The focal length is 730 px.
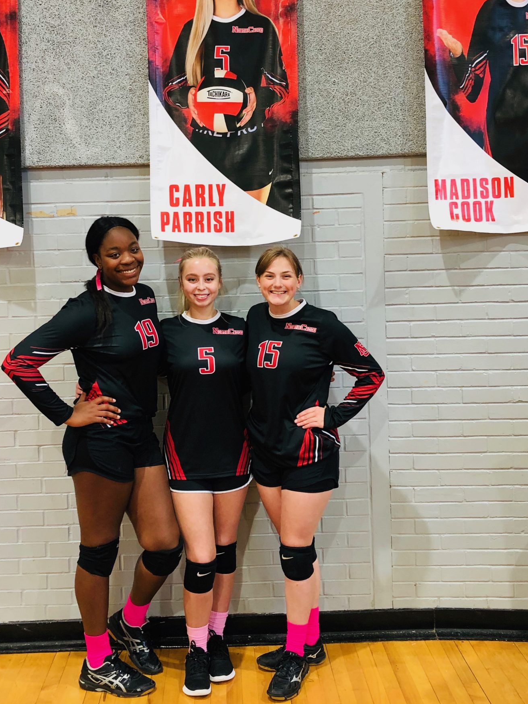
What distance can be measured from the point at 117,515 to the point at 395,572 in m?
1.35

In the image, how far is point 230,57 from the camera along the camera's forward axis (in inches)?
125

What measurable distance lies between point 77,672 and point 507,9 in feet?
11.3

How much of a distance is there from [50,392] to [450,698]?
197 cm

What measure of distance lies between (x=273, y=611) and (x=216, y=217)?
1.82 meters

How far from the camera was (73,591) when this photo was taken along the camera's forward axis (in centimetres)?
341

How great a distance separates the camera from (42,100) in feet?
10.4

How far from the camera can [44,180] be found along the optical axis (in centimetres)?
321

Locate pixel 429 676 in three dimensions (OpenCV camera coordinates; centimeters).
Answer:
(68, 134, 317)

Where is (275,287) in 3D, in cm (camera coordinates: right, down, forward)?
(4, -26, 293)

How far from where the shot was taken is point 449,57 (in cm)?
322

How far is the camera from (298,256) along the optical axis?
3310mm

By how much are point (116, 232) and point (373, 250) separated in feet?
3.86

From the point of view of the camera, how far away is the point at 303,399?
118 inches

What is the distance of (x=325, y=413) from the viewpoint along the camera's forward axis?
297 centimetres

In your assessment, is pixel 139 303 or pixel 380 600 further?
pixel 380 600

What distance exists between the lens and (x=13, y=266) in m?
3.25

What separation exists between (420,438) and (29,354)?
1.79 meters

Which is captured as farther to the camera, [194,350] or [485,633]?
[485,633]

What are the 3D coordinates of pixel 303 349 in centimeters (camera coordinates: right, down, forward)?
(16, -1, 295)
